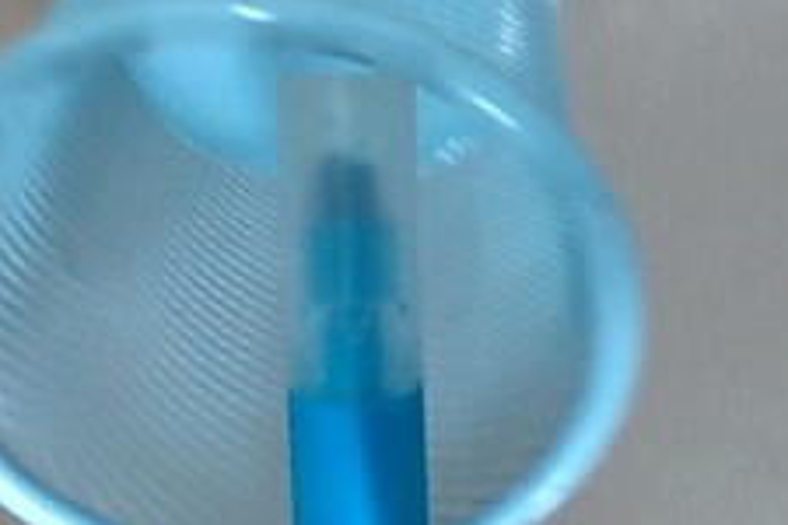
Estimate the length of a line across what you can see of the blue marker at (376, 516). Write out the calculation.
Physical size ≈ 1.5 cm
Edges: (292, 520), (428, 515)
Size in the image = √((428 − 292)² + (520 − 515)²) = 136 px
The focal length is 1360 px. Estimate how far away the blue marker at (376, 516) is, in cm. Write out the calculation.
Distance from the camera = focal length × physical size / size in the image = 1360 × 1.5 / 136 = 15.0 cm
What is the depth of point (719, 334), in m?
0.289
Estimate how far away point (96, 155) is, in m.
0.203
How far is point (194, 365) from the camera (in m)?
0.192
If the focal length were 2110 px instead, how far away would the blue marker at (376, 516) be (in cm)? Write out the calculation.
Distance from the camera = focal length × physical size / size in the image = 2110 × 1.5 / 136 = 23.3 cm
